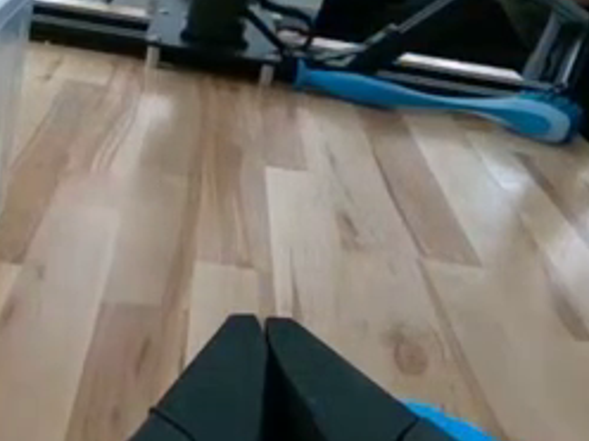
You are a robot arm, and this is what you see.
larger camera distance the surface at column 186, row 124 or the surface at column 257, row 39 - the surface at column 257, row 39
camera depth of the surface at column 96, row 171 - 51.5 cm
greater camera distance (the surface at column 41, row 259, the surface at column 478, row 1) - the surface at column 478, row 1
